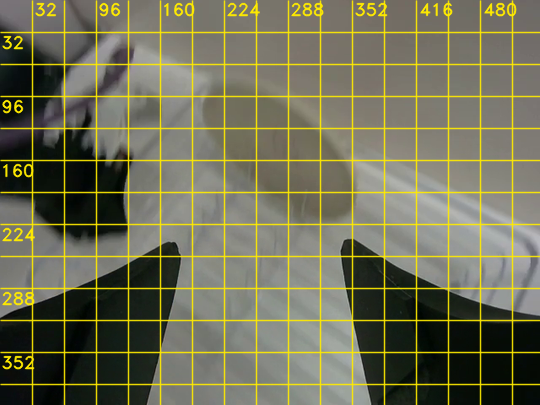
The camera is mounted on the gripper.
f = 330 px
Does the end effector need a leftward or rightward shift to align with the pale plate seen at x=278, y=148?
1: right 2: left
1
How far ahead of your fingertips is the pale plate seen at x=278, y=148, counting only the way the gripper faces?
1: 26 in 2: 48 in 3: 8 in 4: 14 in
3
